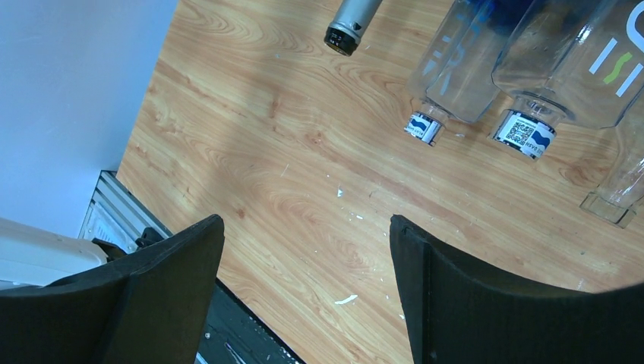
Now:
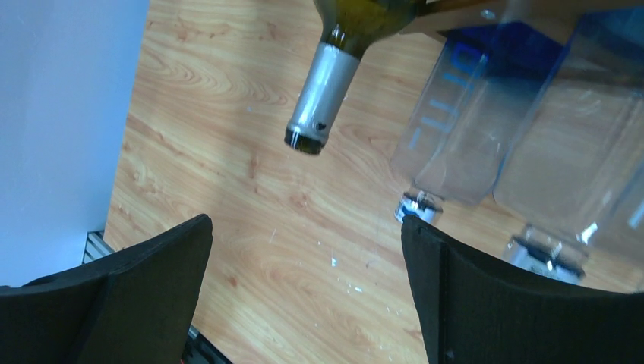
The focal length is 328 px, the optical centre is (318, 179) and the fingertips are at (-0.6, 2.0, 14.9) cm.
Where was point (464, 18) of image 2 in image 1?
out of view
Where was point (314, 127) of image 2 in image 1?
[351, 25]
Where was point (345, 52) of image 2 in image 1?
out of view
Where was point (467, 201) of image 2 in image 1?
[468, 117]
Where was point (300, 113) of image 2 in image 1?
[340, 15]
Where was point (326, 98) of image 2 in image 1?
[362, 6]
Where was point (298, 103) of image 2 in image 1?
[339, 10]
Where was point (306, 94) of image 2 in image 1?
[345, 4]
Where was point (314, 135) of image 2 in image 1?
[350, 32]
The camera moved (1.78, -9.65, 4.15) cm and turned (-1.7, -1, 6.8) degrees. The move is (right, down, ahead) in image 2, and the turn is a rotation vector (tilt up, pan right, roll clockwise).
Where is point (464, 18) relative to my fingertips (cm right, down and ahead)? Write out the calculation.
Match in image 1: out of view, so can't triangulate
Depth ≈ 17.7 cm
Right of the camera ≈ 8.0 cm
Down from the camera ≈ -8.8 cm
Offset = (right, down, depth) − fingertips = (8.0, -8.8, 17.7) − (-0.6, 2.0, 14.9) = (8.6, -10.8, 2.8) cm
Would the fingertips close on that exact spot? no
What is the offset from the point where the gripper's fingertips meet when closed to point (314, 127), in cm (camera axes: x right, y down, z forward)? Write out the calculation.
Match in image 1: (351, 25)
Lens distortion: small
Without the rotation = (351, 25) rotated by (1.7, 1, -6.8) degrees = (338, 10)
Parallax in y = 10 − 127 = -117 px
Pixels from centre = 10 − 179 = -169 px
Depth = (focal length × move down − pixels from centre × move ahead) ÷ parallax = (328 × (-9.65) − (-169) × 4.15) ÷ (-117) = (-3165.2 − (-701.35)) ÷ (-117) = -2463.85 ÷ (-117) = 21.1 cm
Right of the camera = (x − centre x) × depth ÷ focal length = (314 − 318) × 21.1 ÷ 328 = -0.3 cm
Down from the camera = (y − centre y) × depth ÷ focal length = (127 − 179) × 21.1 ÷ 328 = -3.3 cm
Offset = (right, down, depth) − fingertips = (-0.3, -3.3, 21.1) − (-0.6, 2.0, 14.9) = (0.3, -5.3, 6.2) cm
Would the fingertips close on that exact spot? no
